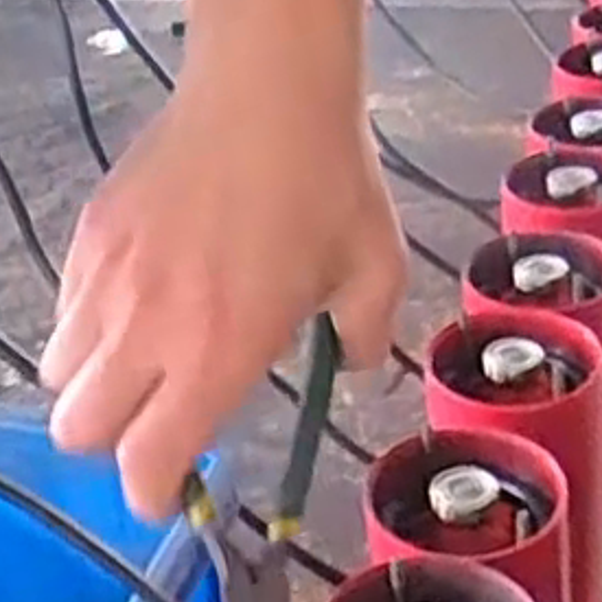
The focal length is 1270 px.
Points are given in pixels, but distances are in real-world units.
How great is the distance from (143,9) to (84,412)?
51.87 inches

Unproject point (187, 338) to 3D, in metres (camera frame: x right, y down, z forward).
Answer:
(-0.034, 0.011, 0.375)

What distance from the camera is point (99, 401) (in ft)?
1.284

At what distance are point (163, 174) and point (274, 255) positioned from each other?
0.138ft

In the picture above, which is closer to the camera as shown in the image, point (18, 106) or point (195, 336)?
point (195, 336)

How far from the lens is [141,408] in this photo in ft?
1.274

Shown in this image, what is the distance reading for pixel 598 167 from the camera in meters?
0.745

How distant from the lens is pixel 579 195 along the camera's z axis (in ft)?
2.377

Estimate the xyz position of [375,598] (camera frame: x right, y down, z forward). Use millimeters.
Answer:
(26, 108, 474)

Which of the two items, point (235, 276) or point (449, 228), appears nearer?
point (235, 276)

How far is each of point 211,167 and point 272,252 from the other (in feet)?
0.103

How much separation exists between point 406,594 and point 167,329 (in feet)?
0.526

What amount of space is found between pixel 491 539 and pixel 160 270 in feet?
0.675

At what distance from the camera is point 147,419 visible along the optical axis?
0.383m

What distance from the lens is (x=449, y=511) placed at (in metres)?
0.507

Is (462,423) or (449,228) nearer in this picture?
(462,423)

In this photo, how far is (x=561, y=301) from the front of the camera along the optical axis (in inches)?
25.43

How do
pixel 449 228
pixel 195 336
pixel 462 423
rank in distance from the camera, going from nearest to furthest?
pixel 195 336
pixel 462 423
pixel 449 228

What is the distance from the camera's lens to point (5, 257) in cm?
105.0

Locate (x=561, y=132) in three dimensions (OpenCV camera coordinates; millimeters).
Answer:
(159, -103, 788)

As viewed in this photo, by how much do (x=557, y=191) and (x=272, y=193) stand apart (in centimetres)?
38.8

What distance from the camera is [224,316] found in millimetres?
373

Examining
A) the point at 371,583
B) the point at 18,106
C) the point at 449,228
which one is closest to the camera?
the point at 371,583
